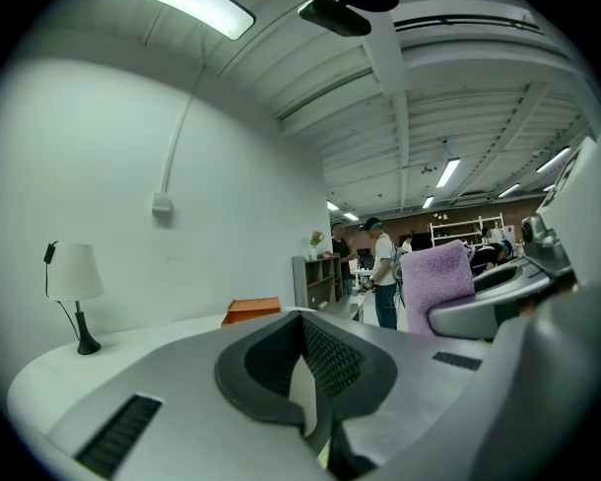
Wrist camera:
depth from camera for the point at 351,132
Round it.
Around 172 cm
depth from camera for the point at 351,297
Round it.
Around 186 cm
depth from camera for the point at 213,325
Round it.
Around 58 cm
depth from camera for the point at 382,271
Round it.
Around 146 cm
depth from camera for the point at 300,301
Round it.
Around 131 cm
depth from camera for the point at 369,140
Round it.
Around 183 cm
